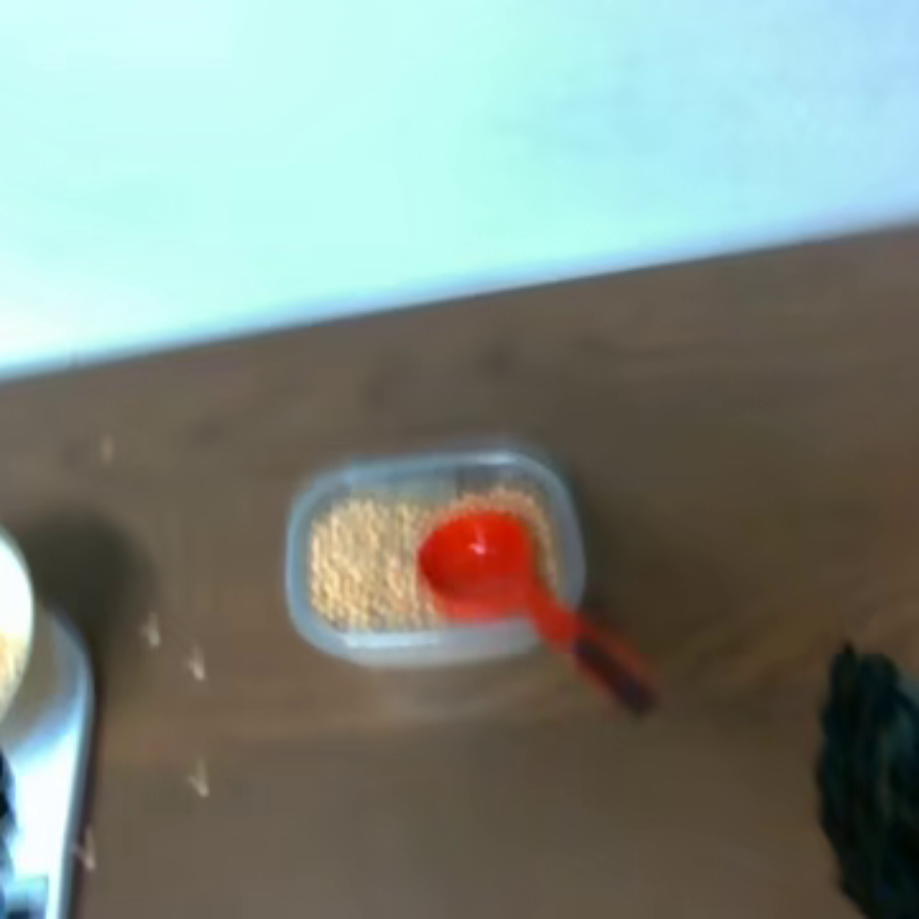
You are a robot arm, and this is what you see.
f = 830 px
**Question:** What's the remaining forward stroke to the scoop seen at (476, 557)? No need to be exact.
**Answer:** In the pointing direction, the distance still to close between the jaws and the scoop seen at (476, 557) is 335 mm.

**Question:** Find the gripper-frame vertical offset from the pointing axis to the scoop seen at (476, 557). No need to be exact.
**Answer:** The TCP, moving up or down in the gripper frame to center on the scoop seen at (476, 557), needs to go 179 mm down.

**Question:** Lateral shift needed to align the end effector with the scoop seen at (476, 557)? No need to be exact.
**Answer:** The arm's lateral step to align the jaws with the scoop seen at (476, 557) is 49 mm to the right.

